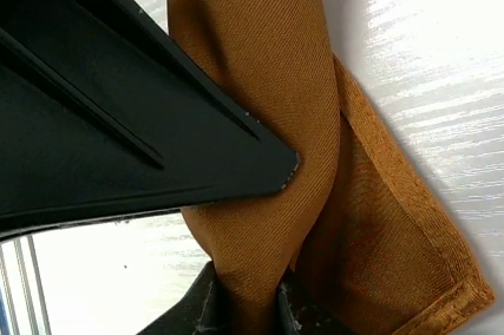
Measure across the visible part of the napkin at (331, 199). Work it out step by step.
Physical size ≈ 6.8 cm
Opposite edges: (183, 215), (428, 189)
Apparent size = sqrt((428 - 183)^2 + (215 - 189)^2) = 246 px
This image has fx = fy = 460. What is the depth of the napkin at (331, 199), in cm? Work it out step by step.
Depth = focal length * physical size / apparent size = 460 * 6.8 / 246 = 12.7 cm
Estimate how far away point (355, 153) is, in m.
0.126
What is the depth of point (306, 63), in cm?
12.1
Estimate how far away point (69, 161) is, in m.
0.103
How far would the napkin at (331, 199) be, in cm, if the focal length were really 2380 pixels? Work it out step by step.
Depth = focal length * physical size / apparent size = 2380 * 6.8 / 246 = 65.8 cm
